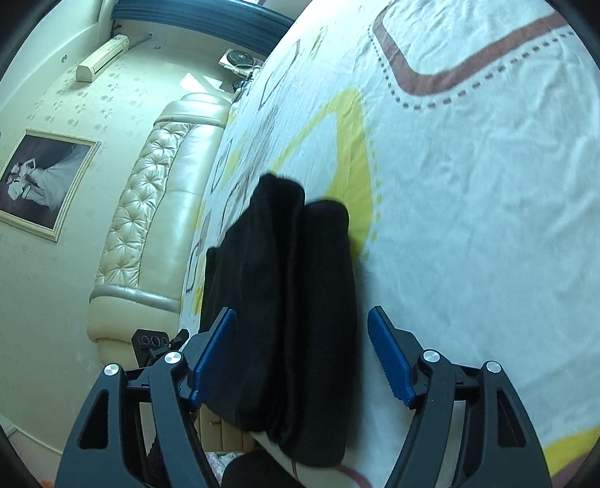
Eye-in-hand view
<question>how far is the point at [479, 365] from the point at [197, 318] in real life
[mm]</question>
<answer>approximately 741 millimetres</answer>
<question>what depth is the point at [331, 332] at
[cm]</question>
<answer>approximately 11.3 centimetres</answer>
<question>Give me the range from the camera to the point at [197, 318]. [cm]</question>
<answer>approximately 66.2 centimetres</answer>
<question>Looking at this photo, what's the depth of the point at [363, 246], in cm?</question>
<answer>approximately 14.6 centimetres</answer>
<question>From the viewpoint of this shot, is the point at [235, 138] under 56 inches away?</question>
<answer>yes</answer>
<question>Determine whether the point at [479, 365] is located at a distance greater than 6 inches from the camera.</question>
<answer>no</answer>
